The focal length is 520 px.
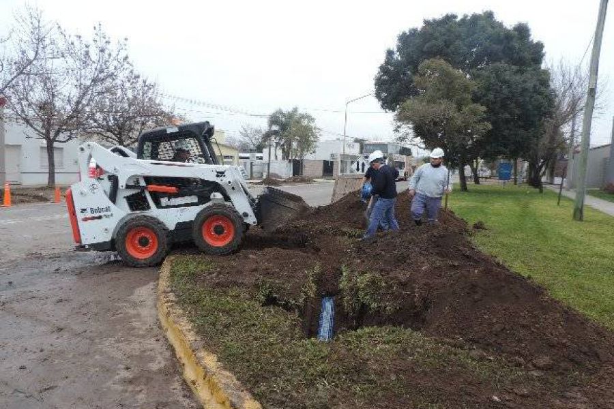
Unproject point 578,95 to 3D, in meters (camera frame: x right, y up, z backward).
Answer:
(17.57, 7.09, -33.56)

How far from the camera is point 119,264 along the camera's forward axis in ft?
25.8

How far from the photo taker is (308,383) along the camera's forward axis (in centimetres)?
342

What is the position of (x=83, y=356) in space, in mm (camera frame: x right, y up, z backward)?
(-1895, -1293, -4395)

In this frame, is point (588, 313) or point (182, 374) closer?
point (182, 374)

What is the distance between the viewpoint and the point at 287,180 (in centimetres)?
4228

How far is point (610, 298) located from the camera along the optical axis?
5980mm

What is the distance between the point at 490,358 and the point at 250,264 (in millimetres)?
3520

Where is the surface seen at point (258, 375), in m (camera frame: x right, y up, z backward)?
(-0.33, -1.17, -3.55)

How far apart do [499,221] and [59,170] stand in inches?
1085

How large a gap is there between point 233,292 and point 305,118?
51.4m

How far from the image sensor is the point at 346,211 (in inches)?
460

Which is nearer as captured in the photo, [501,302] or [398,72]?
[501,302]

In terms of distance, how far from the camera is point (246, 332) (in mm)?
4363

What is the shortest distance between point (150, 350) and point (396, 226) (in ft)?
18.5

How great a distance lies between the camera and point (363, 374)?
350 centimetres

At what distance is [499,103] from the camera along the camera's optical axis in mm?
27344

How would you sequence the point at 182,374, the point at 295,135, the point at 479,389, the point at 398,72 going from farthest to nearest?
the point at 295,135
the point at 398,72
the point at 182,374
the point at 479,389

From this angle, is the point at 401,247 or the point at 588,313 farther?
the point at 401,247

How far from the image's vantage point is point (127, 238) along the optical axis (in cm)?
747

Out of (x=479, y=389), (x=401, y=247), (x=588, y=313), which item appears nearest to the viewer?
(x=479, y=389)

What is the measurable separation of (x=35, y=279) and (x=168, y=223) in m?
1.90

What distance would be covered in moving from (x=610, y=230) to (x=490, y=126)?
12061 mm
